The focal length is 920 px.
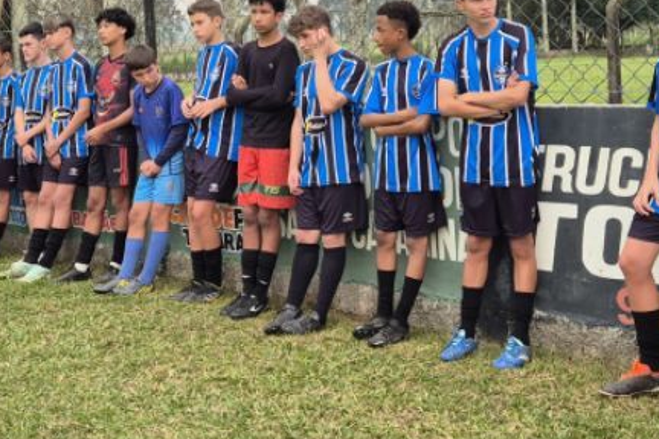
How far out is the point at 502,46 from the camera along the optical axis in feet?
15.1

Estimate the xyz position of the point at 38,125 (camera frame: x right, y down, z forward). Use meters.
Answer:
(-2.30, -0.74, 7.09)

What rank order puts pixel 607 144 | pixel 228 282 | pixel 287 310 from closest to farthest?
pixel 607 144, pixel 287 310, pixel 228 282

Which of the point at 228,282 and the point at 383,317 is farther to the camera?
the point at 228,282

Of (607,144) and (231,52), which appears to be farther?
(231,52)

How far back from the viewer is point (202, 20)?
596 cm

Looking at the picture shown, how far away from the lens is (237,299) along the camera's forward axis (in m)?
6.04

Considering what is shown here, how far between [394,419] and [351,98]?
190 centimetres

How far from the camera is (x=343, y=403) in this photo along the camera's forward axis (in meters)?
4.36

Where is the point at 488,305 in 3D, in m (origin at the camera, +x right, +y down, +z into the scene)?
(0.85, 0.45, 5.13)

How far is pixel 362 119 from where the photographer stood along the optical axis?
16.6ft

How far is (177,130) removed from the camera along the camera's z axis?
6350 millimetres

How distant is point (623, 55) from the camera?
4.83 meters

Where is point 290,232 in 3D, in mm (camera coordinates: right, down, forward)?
(-264, 79, 6136)

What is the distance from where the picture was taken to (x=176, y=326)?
5661mm

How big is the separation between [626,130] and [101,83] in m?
3.90

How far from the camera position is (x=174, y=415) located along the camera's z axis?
4.25 metres

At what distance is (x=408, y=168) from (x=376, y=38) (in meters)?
0.76

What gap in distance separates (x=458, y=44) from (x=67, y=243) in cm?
441

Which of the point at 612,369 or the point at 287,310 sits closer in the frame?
the point at 612,369

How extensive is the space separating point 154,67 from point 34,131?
1.41m

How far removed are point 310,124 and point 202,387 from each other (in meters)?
1.64

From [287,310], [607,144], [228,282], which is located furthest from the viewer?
[228,282]
